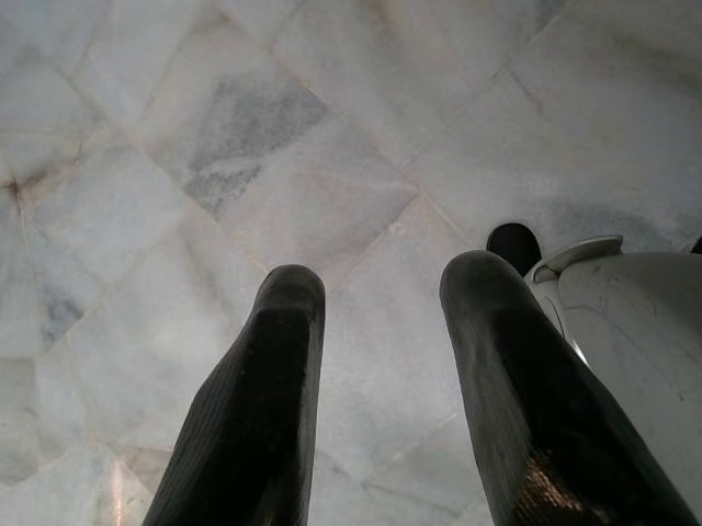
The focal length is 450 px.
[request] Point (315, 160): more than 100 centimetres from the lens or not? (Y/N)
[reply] N
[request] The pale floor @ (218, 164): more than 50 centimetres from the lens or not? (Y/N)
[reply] Y
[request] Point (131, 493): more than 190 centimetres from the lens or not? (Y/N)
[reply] N
